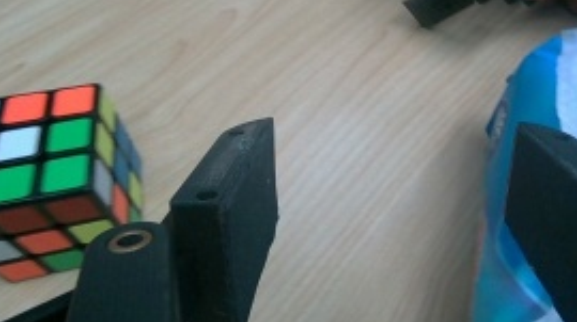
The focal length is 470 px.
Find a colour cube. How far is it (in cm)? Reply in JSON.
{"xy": [37, 186], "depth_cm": 16.4}
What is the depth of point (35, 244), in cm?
18.1
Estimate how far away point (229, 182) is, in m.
0.077
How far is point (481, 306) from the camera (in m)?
0.157
